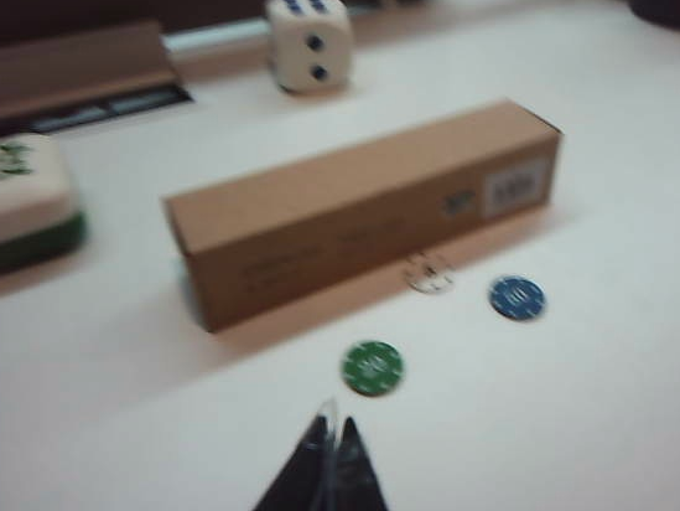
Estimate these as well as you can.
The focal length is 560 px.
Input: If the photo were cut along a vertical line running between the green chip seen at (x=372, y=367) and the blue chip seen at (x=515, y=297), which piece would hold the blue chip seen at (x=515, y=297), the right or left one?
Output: Right
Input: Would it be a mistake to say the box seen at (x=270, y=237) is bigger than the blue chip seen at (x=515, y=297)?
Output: No
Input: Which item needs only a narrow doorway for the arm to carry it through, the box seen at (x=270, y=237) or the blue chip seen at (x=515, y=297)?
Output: The blue chip
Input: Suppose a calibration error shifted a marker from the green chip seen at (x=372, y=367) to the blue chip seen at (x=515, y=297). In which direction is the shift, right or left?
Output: Right
